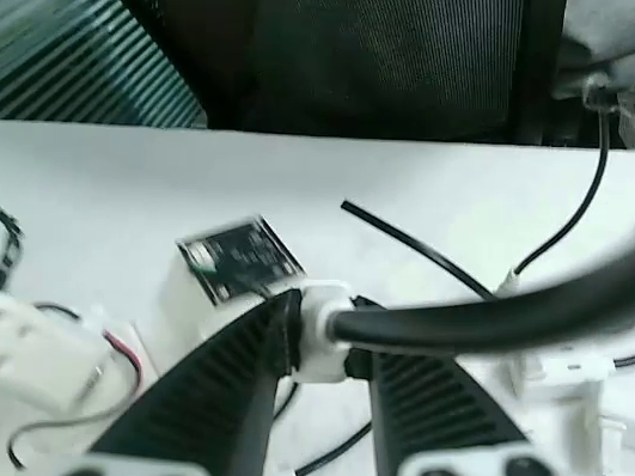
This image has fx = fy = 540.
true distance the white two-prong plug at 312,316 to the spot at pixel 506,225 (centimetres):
30
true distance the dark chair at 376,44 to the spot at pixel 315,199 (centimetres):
18
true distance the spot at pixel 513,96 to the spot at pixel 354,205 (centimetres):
22
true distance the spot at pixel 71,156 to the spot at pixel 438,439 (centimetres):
54
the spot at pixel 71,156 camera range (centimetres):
54
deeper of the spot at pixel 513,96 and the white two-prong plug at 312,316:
spot at pixel 513,96
